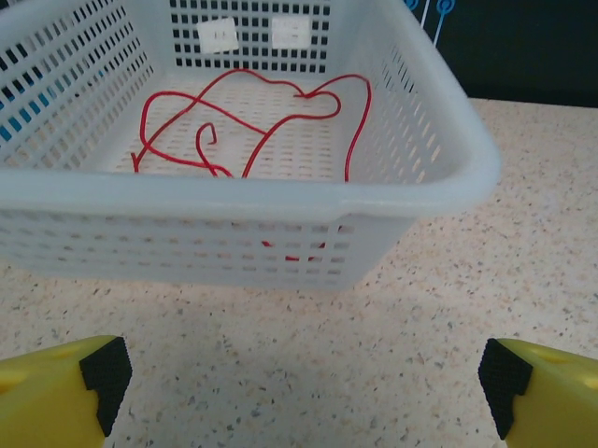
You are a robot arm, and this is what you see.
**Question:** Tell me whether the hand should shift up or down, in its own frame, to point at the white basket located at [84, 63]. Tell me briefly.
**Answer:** The gripper should go up.

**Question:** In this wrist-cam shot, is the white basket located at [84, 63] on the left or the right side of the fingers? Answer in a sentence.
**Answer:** The lateral correction needed for the white basket located at [84, 63] is to the left.

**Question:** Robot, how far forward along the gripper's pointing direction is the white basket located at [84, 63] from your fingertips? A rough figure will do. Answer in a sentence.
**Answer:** Only counting the approach direction, the white basket located at [84, 63] is forward of the fingertip plane by 24 centimeters.

